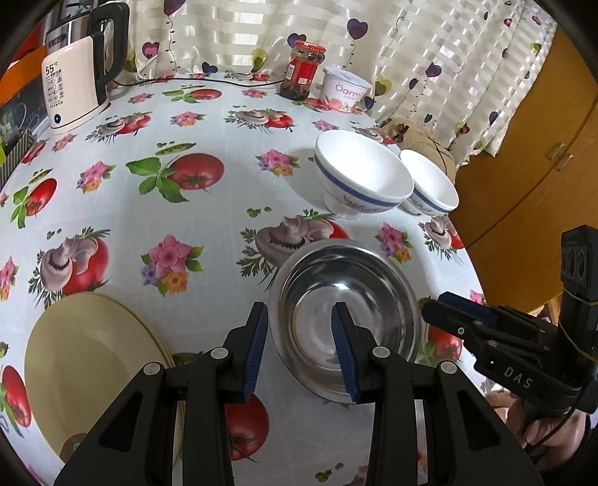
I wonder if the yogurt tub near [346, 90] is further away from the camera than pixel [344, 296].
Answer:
yes
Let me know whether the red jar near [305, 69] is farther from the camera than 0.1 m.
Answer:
yes
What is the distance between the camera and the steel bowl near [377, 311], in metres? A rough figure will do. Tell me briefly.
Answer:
From where the picture was taken, the steel bowl near [377, 311] is about 0.18 m away.
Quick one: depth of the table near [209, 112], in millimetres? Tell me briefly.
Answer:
The table near [209, 112] lies at roughly 312 mm from the camera.
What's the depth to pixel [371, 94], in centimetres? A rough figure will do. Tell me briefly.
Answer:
In this image, the depth of pixel [371, 94] is roughly 49 cm.
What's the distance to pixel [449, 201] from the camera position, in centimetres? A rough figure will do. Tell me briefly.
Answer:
Pixel [449, 201] appears at a camera distance of 28 cm.
